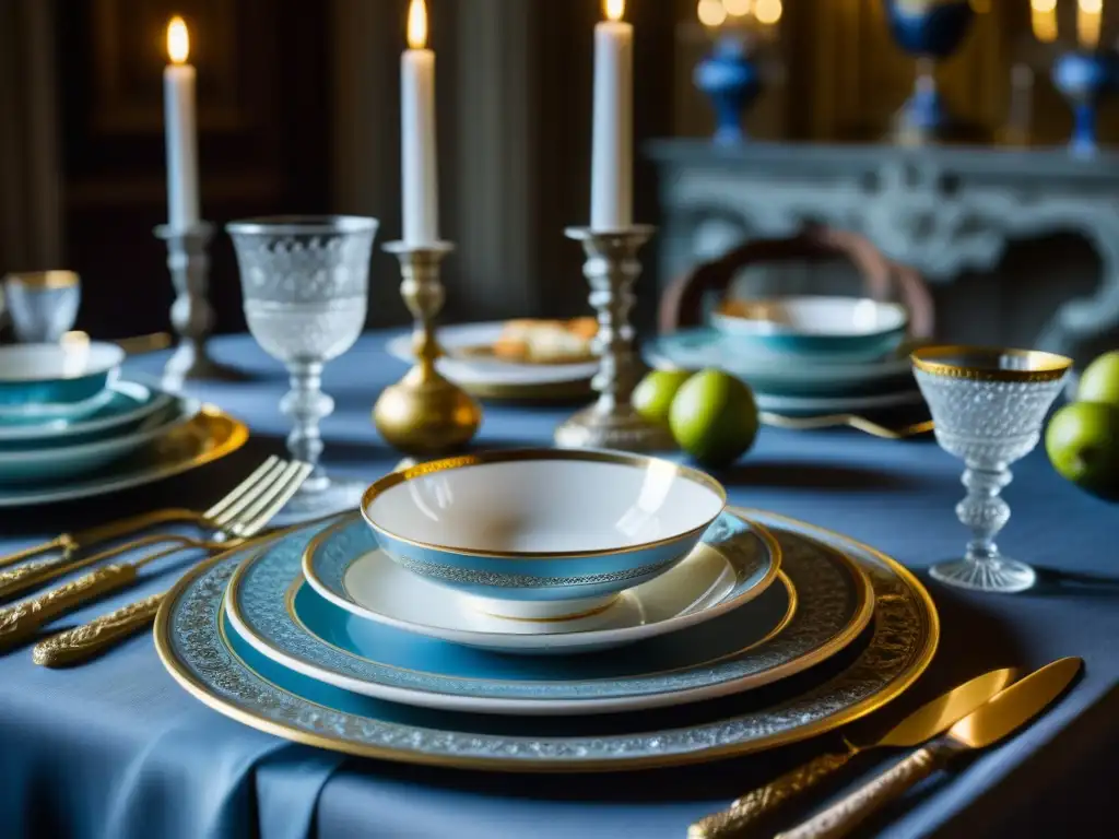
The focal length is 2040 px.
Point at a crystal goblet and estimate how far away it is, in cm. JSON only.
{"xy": [307, 323], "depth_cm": 112.1}
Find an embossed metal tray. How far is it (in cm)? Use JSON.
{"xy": [552, 740], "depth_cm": 76.7}
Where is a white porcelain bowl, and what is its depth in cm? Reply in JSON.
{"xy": [543, 526], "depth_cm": 97.8}
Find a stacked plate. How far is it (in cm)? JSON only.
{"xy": [548, 623], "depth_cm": 87.1}
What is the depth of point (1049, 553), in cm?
102.9
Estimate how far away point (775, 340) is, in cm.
139.4
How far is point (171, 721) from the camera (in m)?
0.804
